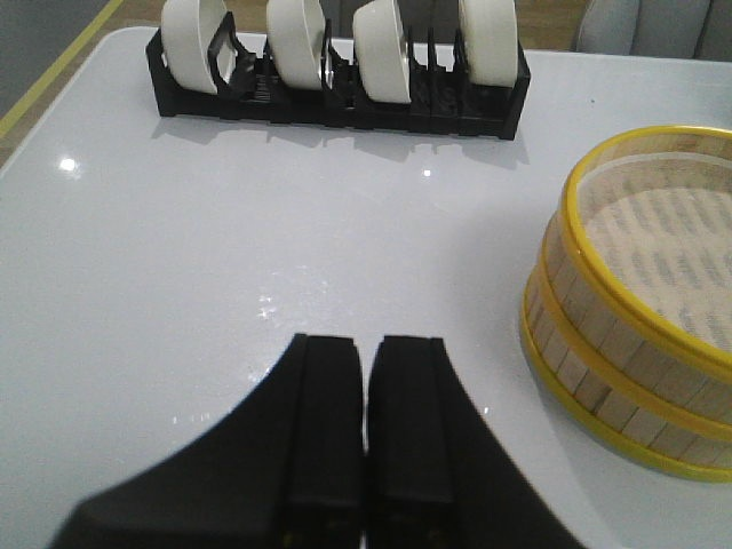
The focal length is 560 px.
Measured from the camera, is the surface at (318,353) farther than the surface at (394,62)? Return a boolean. Answer: False
Need depth of the surface at (216,84) from the camera. No need to be exact. Spell it out. Answer: Sixty-two centimetres.
Give me the depth of the surface at (386,495). No need to be exact. Spell it out. Answer: Seven centimetres.
If I'm looking through this camera, how far away is the surface at (677,470)? No need to be exact. Spell it out. Answer: Thirty-seven centimetres.
what is distance of the surface at (550,166) to the camera
No need to be exact. Spell it out. Answer: Sixty-one centimetres.
Depth of the surface at (483,491) from the viewer? No need to be exact. Spell it out. Answer: Seven centimetres.
